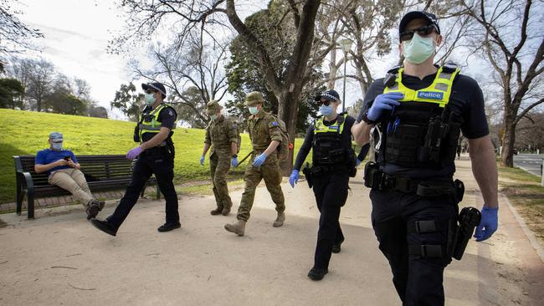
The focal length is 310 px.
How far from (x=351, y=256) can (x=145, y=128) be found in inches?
124

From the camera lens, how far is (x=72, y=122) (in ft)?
65.9

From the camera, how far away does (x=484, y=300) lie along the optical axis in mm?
2691

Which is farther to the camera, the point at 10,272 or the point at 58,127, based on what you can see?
the point at 58,127

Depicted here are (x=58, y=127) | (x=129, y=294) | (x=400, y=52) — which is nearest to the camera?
(x=400, y=52)

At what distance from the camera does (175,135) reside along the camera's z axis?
2272cm

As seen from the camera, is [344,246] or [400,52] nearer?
[400,52]

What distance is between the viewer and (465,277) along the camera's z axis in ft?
10.4

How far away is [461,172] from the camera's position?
49.9 feet

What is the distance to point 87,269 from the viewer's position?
10.2 feet

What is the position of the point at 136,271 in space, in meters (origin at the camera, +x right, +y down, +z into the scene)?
(-1.37, 1.19, 3.11)

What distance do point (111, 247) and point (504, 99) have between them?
24186 millimetres

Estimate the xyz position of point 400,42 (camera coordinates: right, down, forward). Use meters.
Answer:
(0.85, -0.74, 2.05)

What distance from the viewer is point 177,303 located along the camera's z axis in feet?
8.29

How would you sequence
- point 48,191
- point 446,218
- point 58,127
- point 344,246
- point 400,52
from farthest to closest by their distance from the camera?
point 58,127 > point 48,191 > point 344,246 > point 400,52 > point 446,218

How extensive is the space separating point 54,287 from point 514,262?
16.1 ft

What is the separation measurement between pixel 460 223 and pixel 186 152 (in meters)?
15.7

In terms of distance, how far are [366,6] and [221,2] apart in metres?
7.94

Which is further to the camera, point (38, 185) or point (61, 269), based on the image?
point (38, 185)

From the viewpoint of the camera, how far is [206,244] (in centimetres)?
395

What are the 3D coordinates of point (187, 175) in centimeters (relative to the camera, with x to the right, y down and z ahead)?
(-332, 87, 1205)

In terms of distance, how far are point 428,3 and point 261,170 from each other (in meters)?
13.0

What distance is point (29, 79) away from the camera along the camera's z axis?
40031 millimetres
